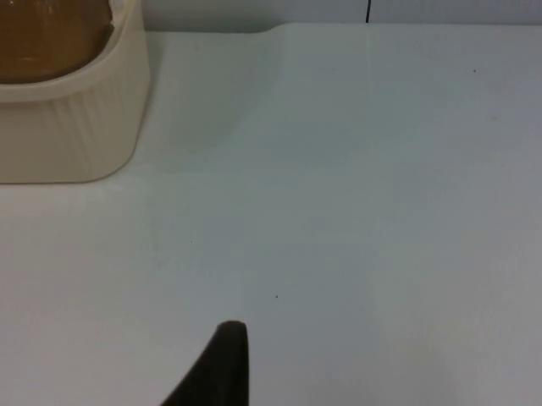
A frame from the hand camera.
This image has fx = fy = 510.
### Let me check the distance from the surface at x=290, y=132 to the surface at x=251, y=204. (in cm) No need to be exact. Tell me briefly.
Roughly 12 cm.

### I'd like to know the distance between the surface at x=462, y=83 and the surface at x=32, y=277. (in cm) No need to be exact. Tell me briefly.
roughly 54 cm

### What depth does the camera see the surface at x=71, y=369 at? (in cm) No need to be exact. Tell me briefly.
Looks like 41 cm.

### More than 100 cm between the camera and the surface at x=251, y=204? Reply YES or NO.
NO

